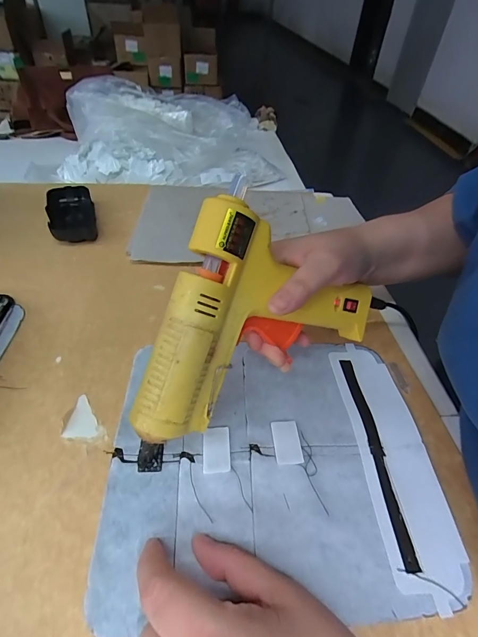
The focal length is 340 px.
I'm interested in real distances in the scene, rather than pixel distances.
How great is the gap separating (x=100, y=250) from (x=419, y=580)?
1.365ft

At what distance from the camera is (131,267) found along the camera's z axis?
394 mm

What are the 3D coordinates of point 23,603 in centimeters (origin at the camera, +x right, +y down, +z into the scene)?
(-11.5, 15.3, 18.2)

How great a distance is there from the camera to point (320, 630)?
14.8 cm

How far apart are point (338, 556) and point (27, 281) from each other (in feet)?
1.211

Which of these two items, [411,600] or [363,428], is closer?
[411,600]

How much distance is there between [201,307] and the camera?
8.46 inches

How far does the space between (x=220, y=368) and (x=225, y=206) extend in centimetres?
10.6

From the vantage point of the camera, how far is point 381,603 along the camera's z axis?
0.191 meters

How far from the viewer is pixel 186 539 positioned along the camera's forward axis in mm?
207

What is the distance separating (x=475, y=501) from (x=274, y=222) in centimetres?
37.5

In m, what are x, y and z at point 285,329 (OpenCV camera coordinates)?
(0.036, 0.008, 0.264)

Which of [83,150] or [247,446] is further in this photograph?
[83,150]

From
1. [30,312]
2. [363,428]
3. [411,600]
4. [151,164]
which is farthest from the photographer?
[151,164]

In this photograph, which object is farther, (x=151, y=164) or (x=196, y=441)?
(x=151, y=164)

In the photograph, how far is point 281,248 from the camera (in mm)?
264

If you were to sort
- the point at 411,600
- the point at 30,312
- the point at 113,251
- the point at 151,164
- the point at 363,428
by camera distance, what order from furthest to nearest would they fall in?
the point at 151,164 → the point at 113,251 → the point at 30,312 → the point at 363,428 → the point at 411,600

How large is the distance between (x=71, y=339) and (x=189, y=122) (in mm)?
600

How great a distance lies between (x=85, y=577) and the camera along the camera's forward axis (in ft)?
0.630

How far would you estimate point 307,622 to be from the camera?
0.496 ft

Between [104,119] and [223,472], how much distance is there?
0.659 meters

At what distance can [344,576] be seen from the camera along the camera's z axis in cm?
19.8

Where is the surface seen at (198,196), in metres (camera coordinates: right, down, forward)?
(-0.061, -0.182, 0.510)
